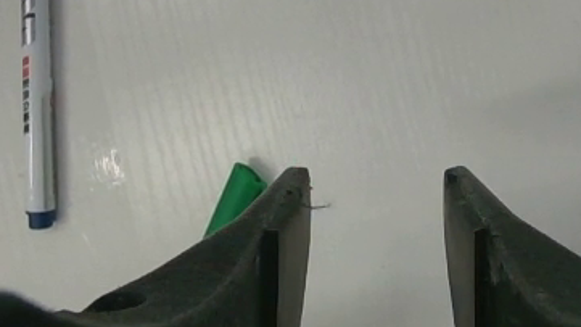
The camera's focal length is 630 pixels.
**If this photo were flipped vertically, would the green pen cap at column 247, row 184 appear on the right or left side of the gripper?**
Left.

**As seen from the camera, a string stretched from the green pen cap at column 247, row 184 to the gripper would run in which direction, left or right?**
Right.

